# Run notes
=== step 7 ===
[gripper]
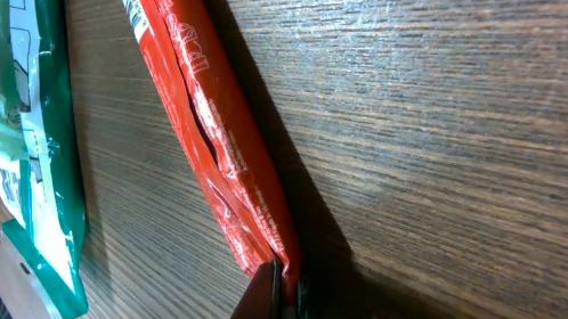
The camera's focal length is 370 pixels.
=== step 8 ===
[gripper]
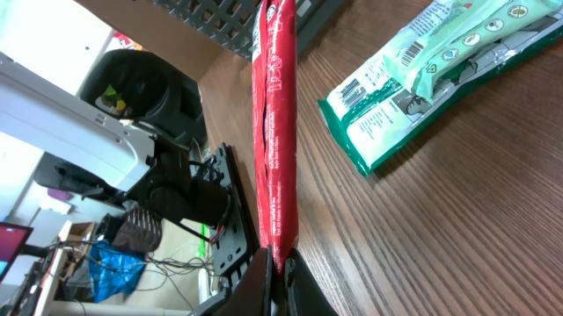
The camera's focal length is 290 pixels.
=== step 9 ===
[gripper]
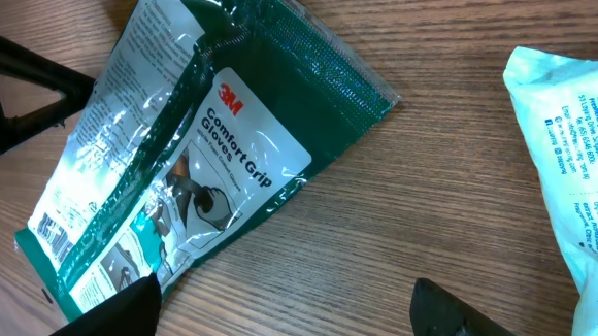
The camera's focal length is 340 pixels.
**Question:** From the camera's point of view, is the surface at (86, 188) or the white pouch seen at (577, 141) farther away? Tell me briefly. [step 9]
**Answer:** The surface at (86, 188), by depth.

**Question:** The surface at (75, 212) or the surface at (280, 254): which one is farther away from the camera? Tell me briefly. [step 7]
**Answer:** That would be the surface at (75, 212).

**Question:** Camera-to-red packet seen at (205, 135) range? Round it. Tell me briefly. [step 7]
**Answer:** Estimated at 10 centimeters.

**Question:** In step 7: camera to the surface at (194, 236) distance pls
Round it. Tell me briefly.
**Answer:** Roughly 13 centimeters.

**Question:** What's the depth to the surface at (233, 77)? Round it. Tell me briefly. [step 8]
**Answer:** I'd say 69 centimeters.

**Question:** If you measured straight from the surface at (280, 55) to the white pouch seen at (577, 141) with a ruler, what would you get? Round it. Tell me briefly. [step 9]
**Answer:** That's roughly 11 centimeters.

